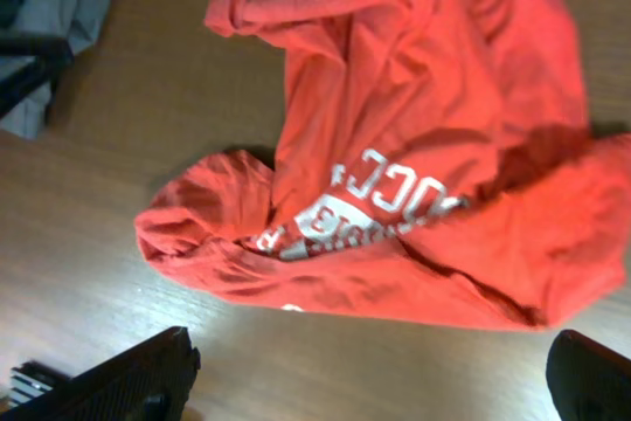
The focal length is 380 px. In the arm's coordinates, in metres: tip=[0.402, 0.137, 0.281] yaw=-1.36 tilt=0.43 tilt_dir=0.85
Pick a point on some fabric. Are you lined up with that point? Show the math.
Fabric: at (439, 211)
Where the gripper would land: (448, 224)
Gap right in the picture: about -0.009 m
Gap up in the picture: about 0.010 m
Picture right, in the arm's axes = (cos(yaw), sin(yaw)) = (cos(-1.36), sin(-1.36)) = (0.209, -0.978)
Picture up, in the arm's axes = (-sin(yaw), cos(yaw)) = (0.978, 0.209)
Move = gap right * picture right + gap up * picture up = -0.009 * (0.209, -0.978) + 0.010 * (0.978, 0.209) = (0.008, 0.011) m
New position = tip + move = (0.402, 0.137) + (0.008, 0.011) = (0.410, 0.148) m
Length of the move = sqrt(0.008^2 + 0.011^2) = 0.014 m
Lined up (within 0.02 m)? 0.014 < 0.02, so yes
